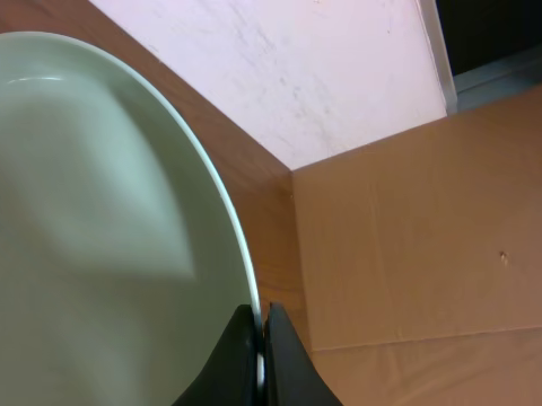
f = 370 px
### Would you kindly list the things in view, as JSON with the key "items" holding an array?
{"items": ["pale plate or shallow dish", "dark gripper fingers", "brown wood-like surface", "white panel", "brown cardboard-like material"]}

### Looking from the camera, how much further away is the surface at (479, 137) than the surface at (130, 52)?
roughly 14.9 cm

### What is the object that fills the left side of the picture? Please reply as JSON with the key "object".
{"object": "pale plate or shallow dish"}

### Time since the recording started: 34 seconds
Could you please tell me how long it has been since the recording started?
34 seconds

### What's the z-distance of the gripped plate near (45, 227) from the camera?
roughly 13.4 cm

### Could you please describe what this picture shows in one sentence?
A dark gripper is at the rim of a pale, smooth, curved dish, with a brown wood-like surface, a white panel and brown cardboard-like material behind it.

